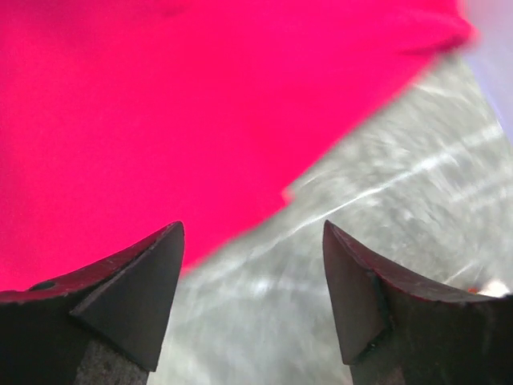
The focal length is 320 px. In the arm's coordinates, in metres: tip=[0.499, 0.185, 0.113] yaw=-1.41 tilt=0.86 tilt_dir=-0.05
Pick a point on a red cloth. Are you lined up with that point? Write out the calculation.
Red cloth: pixel (152, 114)
Spot straight below the gripper: (228, 211)
Offset right in the image ~ -0.053 m
Offset up in the image ~ 0.069 m
Image right, in the arm's axes = (cos(yaw), sin(yaw)) = (cos(-1.41), sin(-1.41)) = (0.160, -0.987)
Image up, in the arm's axes = (-sin(yaw), cos(yaw)) = (0.987, 0.160)
Move = offset right * image right + offset up * image up = -0.053 * (0.160, -0.987) + 0.069 * (0.987, 0.160) = (0.060, 0.063) m
Target = tip + move = (0.499, 0.185) + (0.060, 0.063) = (0.559, 0.248) m
Distance to move = sqrt(0.060**2 + 0.063**2) = 0.087 m
Lined up (within 0.02 m)? 0.087 >= 0.02, so no
